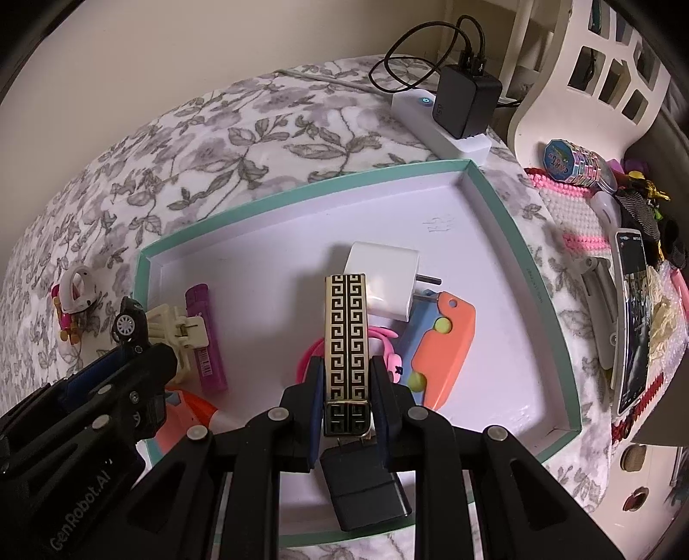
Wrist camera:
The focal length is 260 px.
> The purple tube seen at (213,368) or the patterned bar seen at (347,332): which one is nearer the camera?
The nearer one is the patterned bar.
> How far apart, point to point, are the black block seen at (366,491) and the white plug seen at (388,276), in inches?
I get 4.8 inches.
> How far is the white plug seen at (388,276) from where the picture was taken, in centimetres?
Estimated at 14.9 centimetres.
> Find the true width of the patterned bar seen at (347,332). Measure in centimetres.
2.0 centimetres wide.
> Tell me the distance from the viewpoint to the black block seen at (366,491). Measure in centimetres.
The camera is 11.2 centimetres from the black block seen at (366,491).
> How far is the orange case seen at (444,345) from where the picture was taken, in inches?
Around 5.7 inches.
